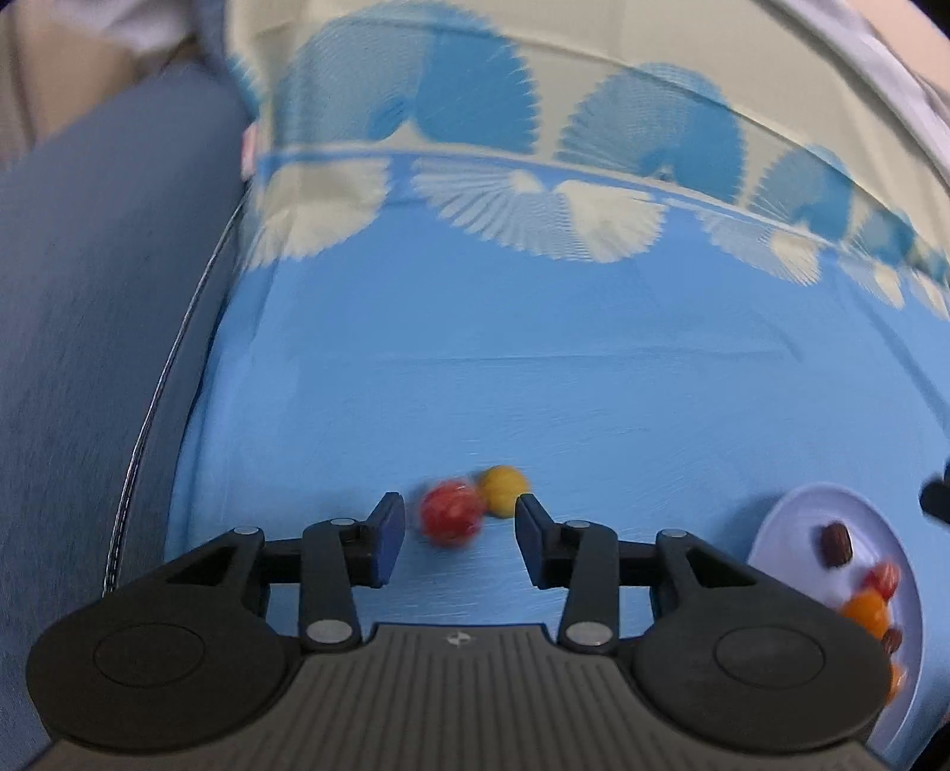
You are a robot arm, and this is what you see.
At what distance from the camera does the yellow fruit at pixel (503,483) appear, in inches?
About 8.3 in.
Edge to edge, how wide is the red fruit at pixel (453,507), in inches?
I'd put it at 1.2 in.
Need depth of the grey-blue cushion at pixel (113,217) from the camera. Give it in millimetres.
It's roughly 158 mm from the lens.
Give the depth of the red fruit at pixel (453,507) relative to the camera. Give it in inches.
It's roughly 7.7 in from the lens.
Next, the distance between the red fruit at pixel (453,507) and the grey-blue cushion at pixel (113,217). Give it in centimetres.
I'd say 22.7 cm.
